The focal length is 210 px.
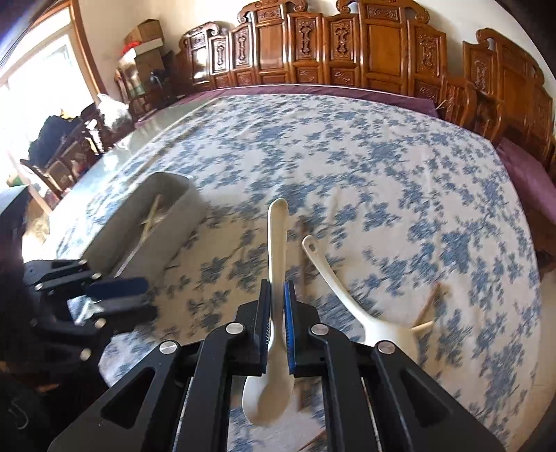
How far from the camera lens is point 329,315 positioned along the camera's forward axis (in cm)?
18.3

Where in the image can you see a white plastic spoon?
(276, 243)

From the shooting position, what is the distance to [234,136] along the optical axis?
437mm

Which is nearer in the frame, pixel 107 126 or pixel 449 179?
pixel 449 179

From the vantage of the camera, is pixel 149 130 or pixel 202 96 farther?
pixel 202 96

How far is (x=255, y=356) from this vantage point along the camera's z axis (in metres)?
0.068

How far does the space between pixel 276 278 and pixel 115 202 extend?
0.456 meters

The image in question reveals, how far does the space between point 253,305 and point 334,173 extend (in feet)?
0.847

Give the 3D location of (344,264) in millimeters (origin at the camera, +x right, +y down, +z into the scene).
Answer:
(69, 30, 212)

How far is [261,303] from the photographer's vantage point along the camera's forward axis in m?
0.099

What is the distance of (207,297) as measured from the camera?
0.213m

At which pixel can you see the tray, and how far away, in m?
(173, 222), 0.239 m

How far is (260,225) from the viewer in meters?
0.262

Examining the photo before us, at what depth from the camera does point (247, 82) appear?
48.40 inches

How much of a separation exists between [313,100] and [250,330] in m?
0.615

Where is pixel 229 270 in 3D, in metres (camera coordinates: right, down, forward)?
(-0.051, 0.039, 0.229)

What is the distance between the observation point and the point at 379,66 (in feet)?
2.546

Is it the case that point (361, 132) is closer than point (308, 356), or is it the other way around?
point (308, 356)

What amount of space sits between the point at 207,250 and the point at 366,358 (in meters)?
0.221
